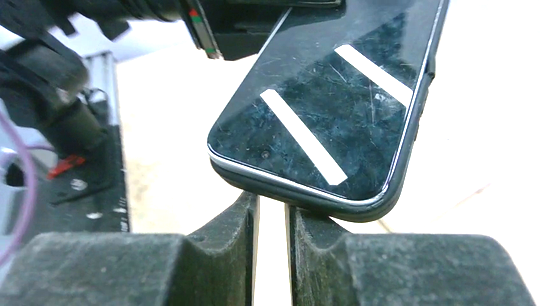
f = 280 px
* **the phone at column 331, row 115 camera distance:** 101 millimetres
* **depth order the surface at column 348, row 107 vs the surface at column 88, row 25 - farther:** the surface at column 88, row 25
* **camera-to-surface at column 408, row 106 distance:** 97 millimetres
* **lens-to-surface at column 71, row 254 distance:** 33 millimetres
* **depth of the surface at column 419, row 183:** 318 millimetres
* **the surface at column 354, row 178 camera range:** 88 millimetres
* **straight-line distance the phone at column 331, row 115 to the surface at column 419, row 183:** 266 millimetres
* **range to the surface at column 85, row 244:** 34 millimetres
